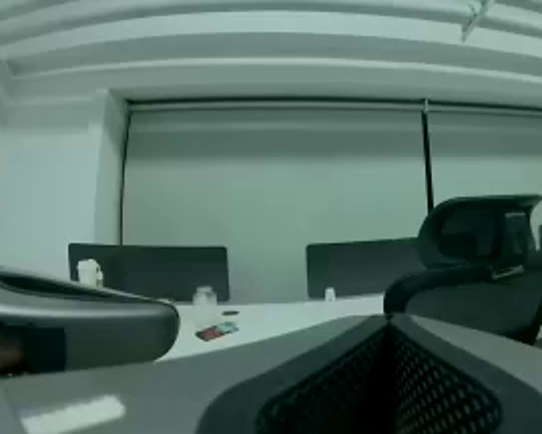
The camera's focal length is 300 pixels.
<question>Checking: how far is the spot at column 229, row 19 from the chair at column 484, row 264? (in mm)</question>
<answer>1499 millimetres</answer>
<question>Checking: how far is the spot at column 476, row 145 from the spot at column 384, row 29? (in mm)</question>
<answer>861 millimetres</answer>
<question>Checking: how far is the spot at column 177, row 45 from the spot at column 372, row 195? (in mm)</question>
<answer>1251 millimetres</answer>
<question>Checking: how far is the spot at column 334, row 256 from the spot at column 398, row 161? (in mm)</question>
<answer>659 millimetres</answer>
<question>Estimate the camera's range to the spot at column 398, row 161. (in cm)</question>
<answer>151.5 centimetres</answer>
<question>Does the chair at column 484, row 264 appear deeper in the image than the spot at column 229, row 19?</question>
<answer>no</answer>
